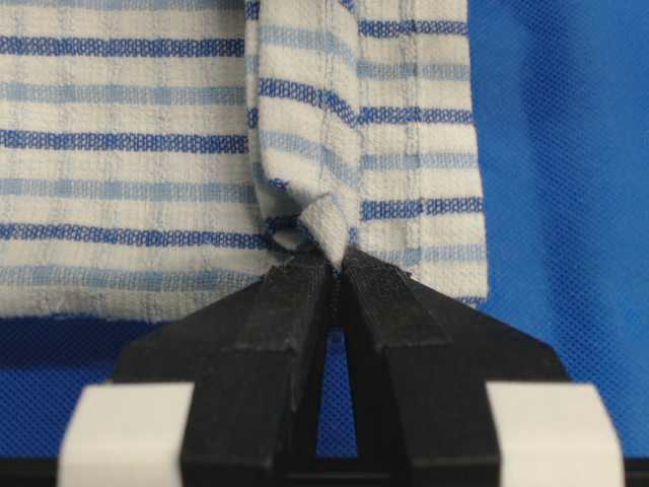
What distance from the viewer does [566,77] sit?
18.8 centimetres

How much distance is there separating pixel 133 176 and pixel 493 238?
0.101m

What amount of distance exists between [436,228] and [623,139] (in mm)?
62

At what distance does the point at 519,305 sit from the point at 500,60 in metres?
0.072

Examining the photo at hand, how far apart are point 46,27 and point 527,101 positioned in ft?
0.455

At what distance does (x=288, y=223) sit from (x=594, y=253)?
86mm

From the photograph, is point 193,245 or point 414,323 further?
point 193,245

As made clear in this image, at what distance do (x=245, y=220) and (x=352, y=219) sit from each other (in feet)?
0.096

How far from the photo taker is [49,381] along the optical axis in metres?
0.169

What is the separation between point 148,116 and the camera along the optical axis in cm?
18.0

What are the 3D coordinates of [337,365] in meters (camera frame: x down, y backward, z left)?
(0.035, -0.179, -0.007)

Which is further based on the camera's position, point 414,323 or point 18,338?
point 18,338

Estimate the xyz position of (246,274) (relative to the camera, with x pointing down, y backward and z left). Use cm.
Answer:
(0.9, -17.1, 1.8)

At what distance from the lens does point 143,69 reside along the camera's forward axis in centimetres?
18.1

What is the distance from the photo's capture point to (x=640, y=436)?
0.169 m

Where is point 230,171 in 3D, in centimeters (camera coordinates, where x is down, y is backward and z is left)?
(-1.8, -17.7, 2.3)

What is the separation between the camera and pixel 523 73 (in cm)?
18.8

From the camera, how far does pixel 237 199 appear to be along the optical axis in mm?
175

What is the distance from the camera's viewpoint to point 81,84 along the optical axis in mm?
180

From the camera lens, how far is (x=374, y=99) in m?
0.180

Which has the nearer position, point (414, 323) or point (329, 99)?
point (414, 323)
